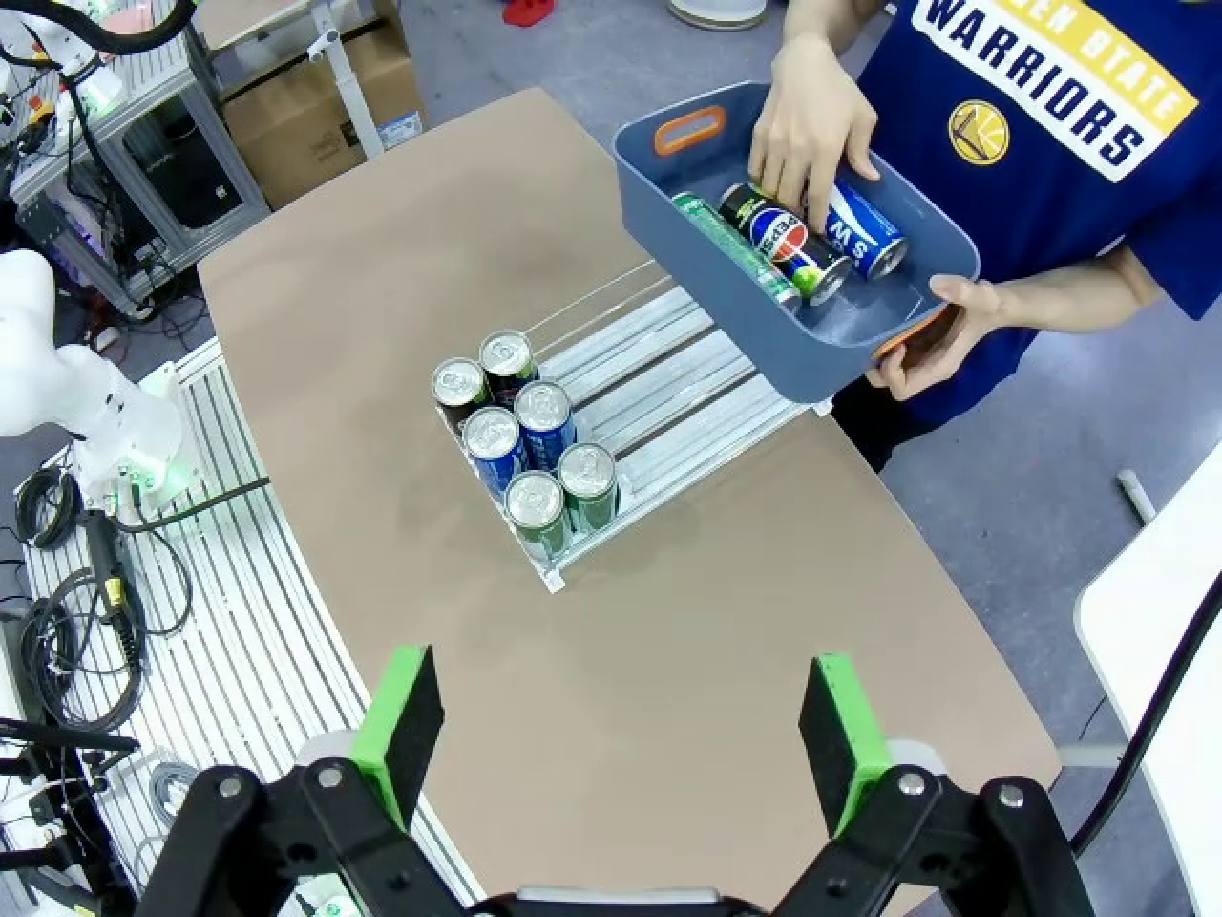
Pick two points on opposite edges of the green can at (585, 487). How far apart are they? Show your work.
Actual size ~ 4.6 cm
Endpoints: (563, 492), (615, 481)
Size in pixels = sqrt((615 - 563)**2 + (492 - 481)**2) = 53 px
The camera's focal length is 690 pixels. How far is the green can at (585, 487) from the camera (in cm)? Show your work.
Depth = focal length * actual size / size in pixels = 690 * 4.6 / 53 = 59.9 cm
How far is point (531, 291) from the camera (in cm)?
82.7
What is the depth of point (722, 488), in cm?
73.5
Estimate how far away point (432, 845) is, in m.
0.733
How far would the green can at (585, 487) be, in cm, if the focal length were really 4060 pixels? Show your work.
Depth = focal length * actual size / size in pixels = 4060 * 4.6 / 53 = 352.4 cm
